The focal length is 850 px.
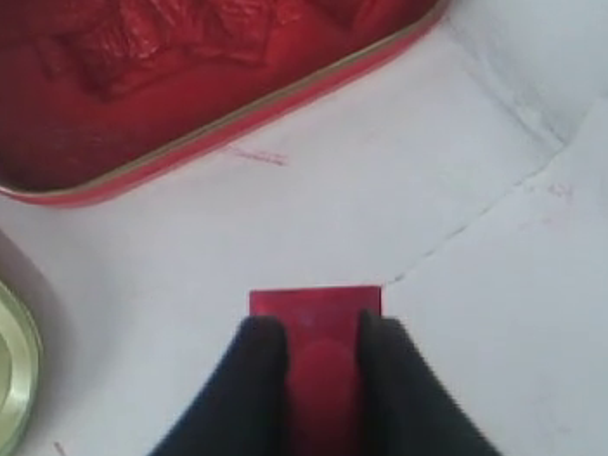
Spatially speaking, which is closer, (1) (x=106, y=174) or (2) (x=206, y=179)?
(1) (x=106, y=174)

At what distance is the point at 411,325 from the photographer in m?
0.22

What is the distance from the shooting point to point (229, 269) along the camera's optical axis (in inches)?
8.54

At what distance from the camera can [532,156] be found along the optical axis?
225mm

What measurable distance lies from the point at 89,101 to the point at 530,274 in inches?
4.71

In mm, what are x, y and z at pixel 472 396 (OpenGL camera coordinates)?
(41, -41, -214)

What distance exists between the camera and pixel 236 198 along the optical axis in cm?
22.0

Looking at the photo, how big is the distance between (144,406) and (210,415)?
125 millimetres

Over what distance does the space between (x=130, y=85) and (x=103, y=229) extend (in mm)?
37

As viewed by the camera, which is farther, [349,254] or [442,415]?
[349,254]

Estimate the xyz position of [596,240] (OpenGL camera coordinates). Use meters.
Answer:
(0.076, -0.003, -0.222)

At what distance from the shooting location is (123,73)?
212mm

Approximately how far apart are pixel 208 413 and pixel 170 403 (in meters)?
0.12

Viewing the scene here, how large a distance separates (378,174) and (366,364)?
125mm

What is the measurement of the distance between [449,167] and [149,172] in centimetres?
7.8

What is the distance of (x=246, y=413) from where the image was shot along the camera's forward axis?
9.1 centimetres

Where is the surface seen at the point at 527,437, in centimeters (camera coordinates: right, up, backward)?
(5.4, -5.0, -21.3)

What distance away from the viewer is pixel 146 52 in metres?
0.21

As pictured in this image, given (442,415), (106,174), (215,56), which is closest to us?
(442,415)

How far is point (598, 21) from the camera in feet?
0.76

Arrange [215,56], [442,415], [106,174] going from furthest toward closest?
[215,56]
[106,174]
[442,415]

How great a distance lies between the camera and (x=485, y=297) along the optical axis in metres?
0.22

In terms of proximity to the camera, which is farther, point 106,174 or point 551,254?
point 551,254
